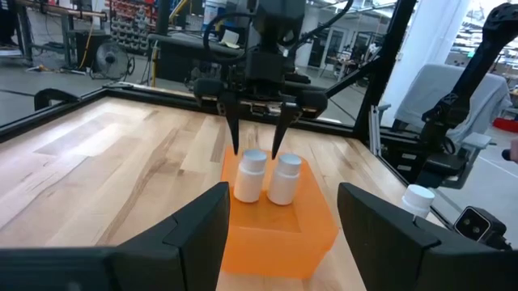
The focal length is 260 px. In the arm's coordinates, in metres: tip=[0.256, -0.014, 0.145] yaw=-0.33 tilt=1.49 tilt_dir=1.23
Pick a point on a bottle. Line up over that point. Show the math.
Bottle: at (285, 176)
Where the gripper would land: below the image
Error right in the image ≈ 0.050 m
Error up in the image ≈ 0.245 m
Image right, in the arm's axes = (cos(yaw), sin(yaw)) = (cos(-0.33), sin(-0.33)) = (0.946, -0.324)
Image up, in the arm's axes = (-sin(yaw), cos(yaw)) = (0.324, 0.946)
Move = error right · image right + error up · image up = 0.050 · (0.946, -0.324) + 0.245 · (0.324, 0.946) = (0.127, 0.216) m
New position = tip + move = (0.256, -0.014) + (0.127, 0.216) = (0.383, 0.202) m
Length of the move = √(0.127² + 0.216²) = 0.251 m
Lined up to begin with (within 0.02 m)? 0.251 ≥ 0.02, so no
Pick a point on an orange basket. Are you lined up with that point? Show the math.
Orange basket: at (281, 235)
Where the gripper would land: below the image
Error right in the image ≈ 0.030 m
Error up in the image ≈ 0.095 m
Image right, in the arm's axes = (cos(yaw), sin(yaw)) = (cos(-0.33), sin(-0.33)) = (0.946, -0.324)
Image up, in the arm's axes = (-sin(yaw), cos(yaw)) = (0.324, 0.946)
Move = error right · image right + error up · image up = 0.030 · (0.946, -0.324) + 0.095 · (0.324, 0.946) = (0.059, 0.080) m
New position = tip + move = (0.256, -0.014) + (0.059, 0.080) = (0.315, 0.066) m
Length of the move = √(0.059² + 0.080²) = 0.099 m
Lined up (within 0.02 m)? 0.099 ≥ 0.02, so no
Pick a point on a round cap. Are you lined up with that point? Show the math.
Round cap: at (252, 164)
Where the gripper would land: below the image
Error right in the image ≈ -0.001 m
Error up in the image ≈ 0.234 m
Image right, in the arm's axes = (cos(yaw), sin(yaw)) = (cos(-0.33), sin(-0.33)) = (0.946, -0.324)
Image up, in the arm's axes = (-sin(yaw), cos(yaw)) = (0.324, 0.946)
Move = error right · image right + error up · image up = -0.001 · (0.946, -0.324) + 0.234 · (0.324, 0.946) = (0.075, 0.222) m
New position = tip + move = (0.256, -0.014) + (0.075, 0.222) = (0.331, 0.208) m
Length of the move = √(0.075² + 0.222²) = 0.234 m
Lined up (within 0.02 m)? 0.234 ≥ 0.02, so no
